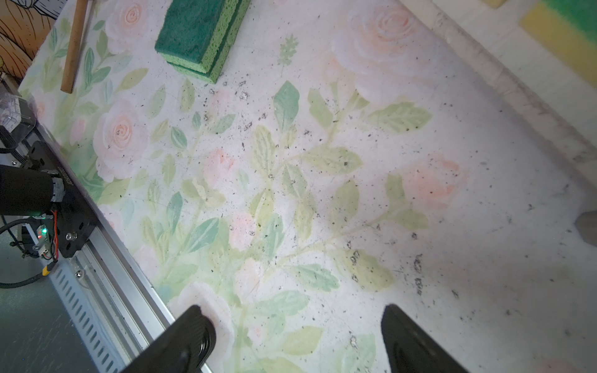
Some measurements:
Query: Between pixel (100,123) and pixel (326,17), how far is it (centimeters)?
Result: Best guess: 35.1 cm.
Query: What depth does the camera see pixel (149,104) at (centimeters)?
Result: Around 29.3 cm.
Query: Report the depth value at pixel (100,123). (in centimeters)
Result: Maybe 31.8 cm.
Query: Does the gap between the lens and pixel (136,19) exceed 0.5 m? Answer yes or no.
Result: No
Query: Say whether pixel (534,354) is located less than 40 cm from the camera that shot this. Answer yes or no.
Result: Yes
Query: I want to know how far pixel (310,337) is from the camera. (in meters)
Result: Depth: 0.199 m.
